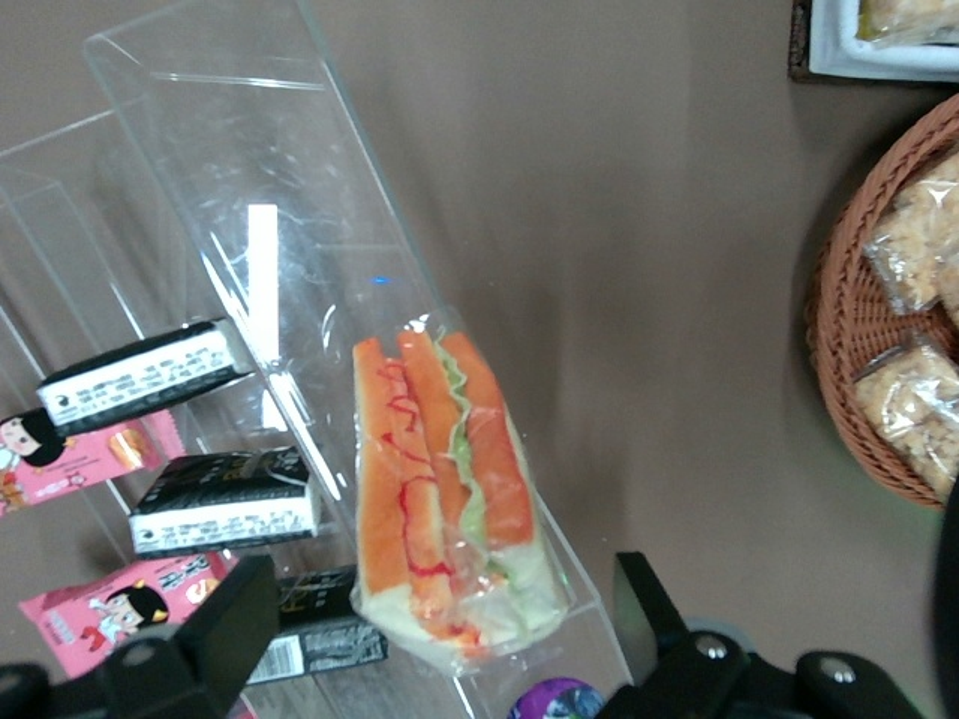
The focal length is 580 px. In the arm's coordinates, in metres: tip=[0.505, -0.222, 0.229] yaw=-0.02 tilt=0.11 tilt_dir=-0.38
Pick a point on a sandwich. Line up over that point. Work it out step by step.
Sandwich: pixel (445, 504)
Going straight down, the gripper lands at: (449, 558)
Error right in the image ≈ 0.000 m
Error up in the image ≈ 0.014 m
Image right, in the arm's axes = (cos(yaw), sin(yaw)) = (cos(-0.02), sin(-0.02)) = (1.000, -0.020)
Image up, in the arm's axes = (-sin(yaw), cos(yaw)) = (0.020, 1.000)
Move = error right × image right + error up × image up = 0.000 × (1.000, -0.020) + 0.014 × (0.020, 1.000) = (0.000, 0.014) m
Target = tip + move = (0.505, -0.222) + (0.000, 0.014) = (0.505, -0.208) m
Length of the move = √(0.000² + 0.014²) = 0.014 m
Lined up before the move (within 0.02 m)? 0.014 < 0.02, so yes
